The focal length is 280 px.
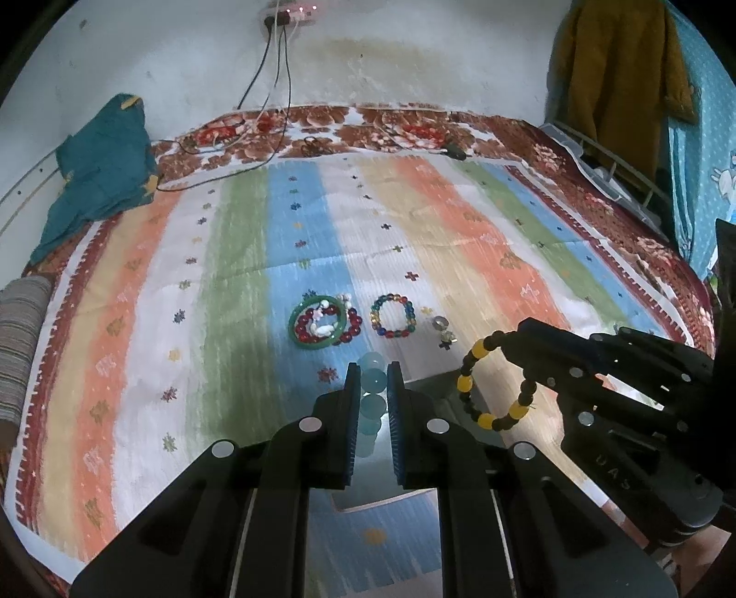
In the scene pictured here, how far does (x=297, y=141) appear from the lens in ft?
2.362

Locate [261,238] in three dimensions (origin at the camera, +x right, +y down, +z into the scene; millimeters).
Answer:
(-188, -110, 441)

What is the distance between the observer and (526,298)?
1.318 ft

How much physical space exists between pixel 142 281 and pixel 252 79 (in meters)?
0.788

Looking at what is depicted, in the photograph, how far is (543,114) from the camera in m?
0.965

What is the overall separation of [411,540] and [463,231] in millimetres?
480

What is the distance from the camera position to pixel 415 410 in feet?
0.284

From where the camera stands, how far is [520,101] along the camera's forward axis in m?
0.912

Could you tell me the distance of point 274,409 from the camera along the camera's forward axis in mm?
263

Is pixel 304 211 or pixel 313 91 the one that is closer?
pixel 304 211

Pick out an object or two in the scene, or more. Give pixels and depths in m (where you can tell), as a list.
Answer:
- woven striped cloth [460, 239]: 0.473 m
- brown floral blanket [395, 126]: 0.804 m
- yellow-and-dark bead bracelet [495, 382]
- red bead bracelet [354, 324]
- teal garment [104, 175]
- smooth green bangle [318, 319]

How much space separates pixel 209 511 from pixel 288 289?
0.350 meters

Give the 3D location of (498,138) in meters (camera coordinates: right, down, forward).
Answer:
(0.482, -0.635, 0.872)

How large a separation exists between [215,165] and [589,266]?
97.4 cm

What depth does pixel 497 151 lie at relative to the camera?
839 mm

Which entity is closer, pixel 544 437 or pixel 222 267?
pixel 544 437

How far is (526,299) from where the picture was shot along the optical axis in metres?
0.402

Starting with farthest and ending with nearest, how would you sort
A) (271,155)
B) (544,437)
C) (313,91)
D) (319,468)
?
(313,91), (271,155), (544,437), (319,468)
